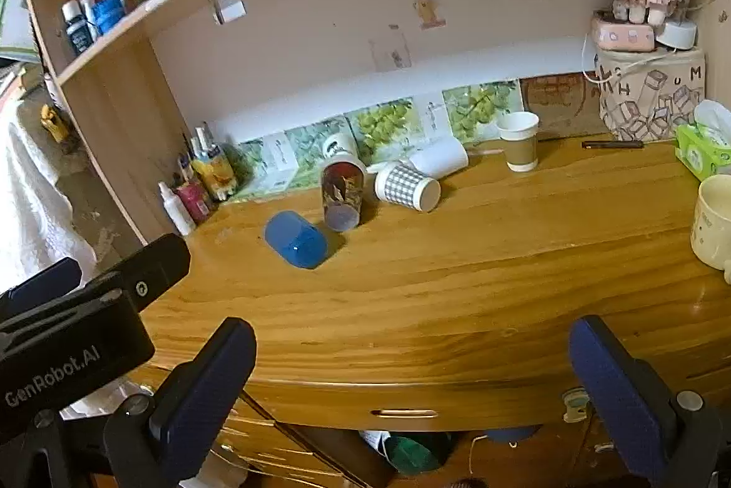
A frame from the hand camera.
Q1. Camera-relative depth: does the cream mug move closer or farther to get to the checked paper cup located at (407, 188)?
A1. farther

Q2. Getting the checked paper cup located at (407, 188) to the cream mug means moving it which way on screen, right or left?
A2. right

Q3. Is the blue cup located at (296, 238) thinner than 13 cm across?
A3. yes

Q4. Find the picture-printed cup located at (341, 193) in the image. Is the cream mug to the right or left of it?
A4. right

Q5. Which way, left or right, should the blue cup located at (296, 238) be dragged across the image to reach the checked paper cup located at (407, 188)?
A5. right

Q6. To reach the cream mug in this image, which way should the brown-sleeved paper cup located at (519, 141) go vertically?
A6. down

